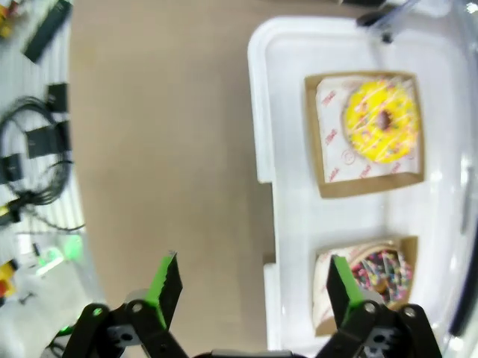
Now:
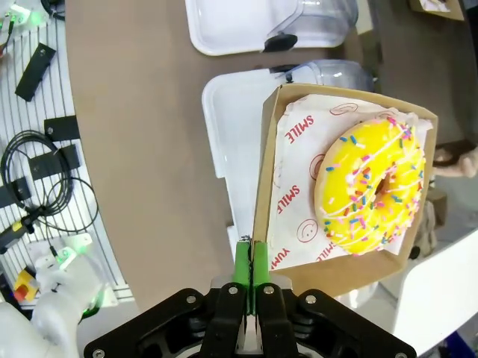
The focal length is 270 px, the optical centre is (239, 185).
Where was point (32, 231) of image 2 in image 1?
[18, 220]
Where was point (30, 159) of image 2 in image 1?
[26, 133]
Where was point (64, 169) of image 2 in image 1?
[61, 150]
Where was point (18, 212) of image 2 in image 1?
[5, 195]
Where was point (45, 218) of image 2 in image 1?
[35, 207]
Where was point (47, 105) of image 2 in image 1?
[52, 67]
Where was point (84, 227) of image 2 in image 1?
[77, 227]
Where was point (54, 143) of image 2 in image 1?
[54, 115]
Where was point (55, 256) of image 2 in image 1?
[37, 256]
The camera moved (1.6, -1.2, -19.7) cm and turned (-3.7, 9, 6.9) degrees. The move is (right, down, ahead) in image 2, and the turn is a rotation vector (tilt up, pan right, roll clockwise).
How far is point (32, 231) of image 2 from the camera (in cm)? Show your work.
In image 1: (18, 220)
Lens distortion: too large to triangulate
Depth by eye ≈ 56.6 cm
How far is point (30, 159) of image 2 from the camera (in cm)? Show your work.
In image 1: (26, 133)
Lens distortion: too large to triangulate
Depth by eye ≈ 55.0 cm
